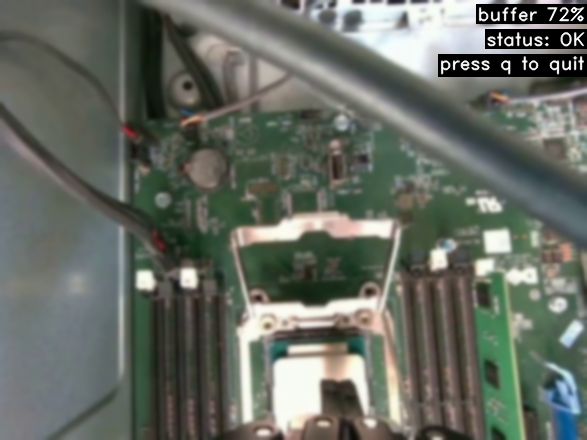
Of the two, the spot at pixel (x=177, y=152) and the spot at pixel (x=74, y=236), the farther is the spot at pixel (x=177, y=152).
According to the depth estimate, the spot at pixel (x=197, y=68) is 21cm from the camera.
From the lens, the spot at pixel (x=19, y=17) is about 12cm away.
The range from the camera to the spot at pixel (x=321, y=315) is 17cm.
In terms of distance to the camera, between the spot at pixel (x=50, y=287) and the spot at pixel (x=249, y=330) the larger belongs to the spot at pixel (x=249, y=330).
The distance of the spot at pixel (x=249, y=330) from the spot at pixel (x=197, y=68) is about 15cm.
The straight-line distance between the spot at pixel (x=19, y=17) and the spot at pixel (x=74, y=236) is 8cm.
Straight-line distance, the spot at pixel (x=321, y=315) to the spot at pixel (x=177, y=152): 11cm.
